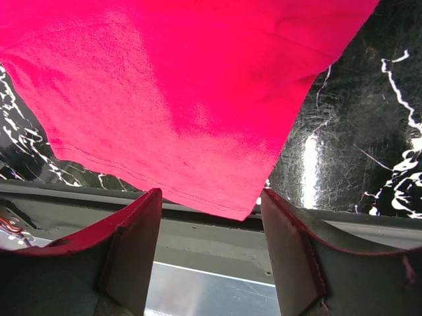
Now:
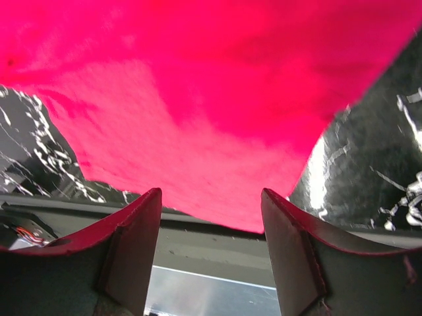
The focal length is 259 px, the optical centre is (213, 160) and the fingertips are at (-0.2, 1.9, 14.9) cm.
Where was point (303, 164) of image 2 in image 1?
[283, 141]
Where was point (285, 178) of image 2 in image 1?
[264, 157]
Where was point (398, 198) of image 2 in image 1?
[384, 181]
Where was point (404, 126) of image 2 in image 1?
[388, 94]
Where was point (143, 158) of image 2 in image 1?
[116, 135]
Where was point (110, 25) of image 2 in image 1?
out of view
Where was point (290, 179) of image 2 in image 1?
[269, 158]
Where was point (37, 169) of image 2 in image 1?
[9, 149]
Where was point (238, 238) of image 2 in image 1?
[218, 226]
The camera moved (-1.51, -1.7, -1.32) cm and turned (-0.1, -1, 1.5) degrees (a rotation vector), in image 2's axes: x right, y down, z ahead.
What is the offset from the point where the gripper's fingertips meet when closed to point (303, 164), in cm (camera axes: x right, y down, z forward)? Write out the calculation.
In image 1: (283, 141)
Lens distortion: small
Without the rotation = (283, 141) rotated by (0.1, 1, -1.5) degrees = (287, 139)
Disparity in y = 139 − 164 = -25 px
Pixels from centre = 139 − 160 = -21 px
Depth = (focal length × move down − pixels from centre × move ahead) / disparity = (259 × (-1.7) − (-21) × (-1.32)) / (-25) = (-440.3 − 27.72) / (-25) = -468.02 / (-25) = 18.7 cm
Right of the camera = (x − centre x) × depth / focal length = (303 − 213) × 18.7 / 259 = 6.5 cm
Down from the camera = (y − centre y) × depth / focal length = (164 − 160) × 18.7 / 259 = 0.3 cm
Offset = (right, down, depth) − fingertips = (6.5, 0.3, 18.7) − (-0.2, 1.9, 14.9) = (6.7, -1.6, 3.8) cm
Between the fingers? no
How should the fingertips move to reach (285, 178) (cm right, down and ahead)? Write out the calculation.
In image 1: (264, 157)
Lens distortion: small
Without the rotation = (264, 157) rotated by (0.1, 1, -1.5) degrees = (269, 155)
Disparity in y = 155 − 178 = -23 px
Pixels from centre = 155 − 160 = -5 px
Depth = (focal length × move down − pixels from centre × move ahead) / disparity = (259 × (-1.7) − (-5) × (-1.32)) / (-23) = (-440.3 − 6.6) / (-23) = -446.9 / (-23) = 19.4 cm
Right of the camera = (x − centre x) × depth / focal length = (285 − 213) × 19.4 / 259 = 5.4 cm
Down from the camera = (y − centre y) × depth / focal length = (178 − 160) × 19.4 / 259 = 1.3 cm
Offset = (right, down, depth) − fingertips = (5.4, 1.3, 19.4) − (-0.2, 1.9, 14.9) = (5.6, -0.6, 4.5) cm
Between the fingers? no
